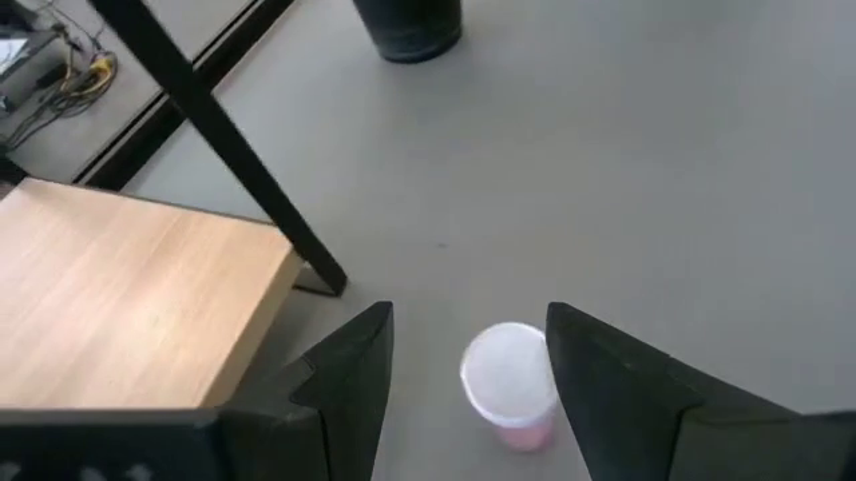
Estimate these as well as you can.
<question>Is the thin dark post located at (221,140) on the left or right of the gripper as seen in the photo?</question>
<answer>left</answer>
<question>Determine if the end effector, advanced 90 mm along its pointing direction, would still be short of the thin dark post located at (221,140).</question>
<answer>no</answer>
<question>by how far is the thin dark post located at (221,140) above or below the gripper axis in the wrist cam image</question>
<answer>up by 41 mm</answer>
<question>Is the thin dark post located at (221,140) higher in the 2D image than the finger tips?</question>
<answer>yes</answer>
